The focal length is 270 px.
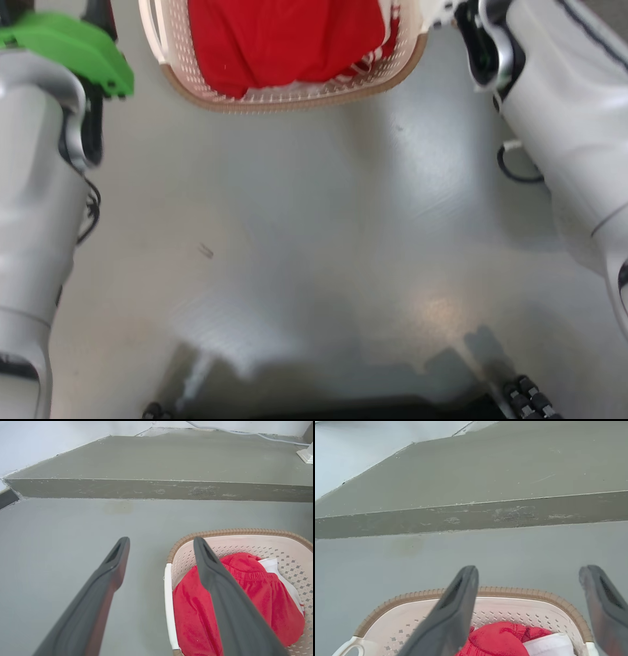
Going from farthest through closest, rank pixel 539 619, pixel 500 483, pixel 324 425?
1. pixel 324 425
2. pixel 500 483
3. pixel 539 619

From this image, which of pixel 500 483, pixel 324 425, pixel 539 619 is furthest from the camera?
pixel 324 425

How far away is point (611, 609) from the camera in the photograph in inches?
2.99

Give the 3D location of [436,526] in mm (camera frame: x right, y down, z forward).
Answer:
(-71, -25, 607)

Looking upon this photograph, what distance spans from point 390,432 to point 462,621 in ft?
2.432

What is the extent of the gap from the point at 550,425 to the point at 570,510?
246 millimetres

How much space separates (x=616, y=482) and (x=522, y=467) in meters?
0.191

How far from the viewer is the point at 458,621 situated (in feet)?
0.287

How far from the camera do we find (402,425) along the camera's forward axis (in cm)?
74.1

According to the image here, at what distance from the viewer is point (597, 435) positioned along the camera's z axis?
510 millimetres

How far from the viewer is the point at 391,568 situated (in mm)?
613

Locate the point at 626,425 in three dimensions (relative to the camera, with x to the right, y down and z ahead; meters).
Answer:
(0.311, -0.231, 0.495)

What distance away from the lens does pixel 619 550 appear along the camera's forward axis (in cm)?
41.4

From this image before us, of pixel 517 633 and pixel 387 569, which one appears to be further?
pixel 387 569

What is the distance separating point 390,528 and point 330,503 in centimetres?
18.1

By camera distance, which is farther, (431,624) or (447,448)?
(447,448)

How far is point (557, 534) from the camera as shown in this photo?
0.487m

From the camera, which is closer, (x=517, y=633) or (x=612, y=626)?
(x=612, y=626)

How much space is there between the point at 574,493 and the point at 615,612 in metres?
0.400

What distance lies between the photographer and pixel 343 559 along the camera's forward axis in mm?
697

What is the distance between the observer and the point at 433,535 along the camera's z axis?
0.624 metres

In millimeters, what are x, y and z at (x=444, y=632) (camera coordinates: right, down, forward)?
(-8, 28, 81)

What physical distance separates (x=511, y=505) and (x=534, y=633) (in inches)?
9.79
